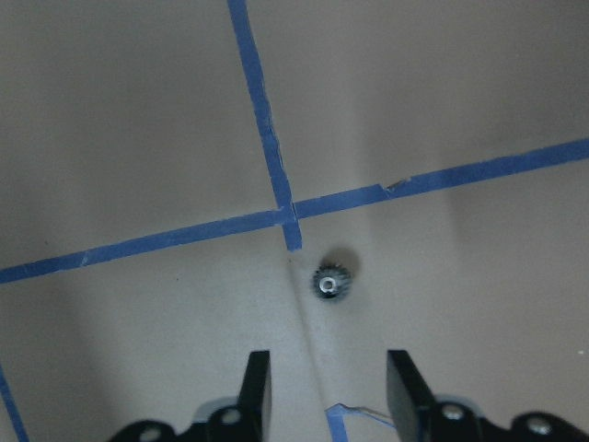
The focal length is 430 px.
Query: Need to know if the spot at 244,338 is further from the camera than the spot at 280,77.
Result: Yes
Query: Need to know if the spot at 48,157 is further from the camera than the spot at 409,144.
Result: Yes
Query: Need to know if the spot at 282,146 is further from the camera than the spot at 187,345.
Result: No
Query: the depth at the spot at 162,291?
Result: About 27.2 cm
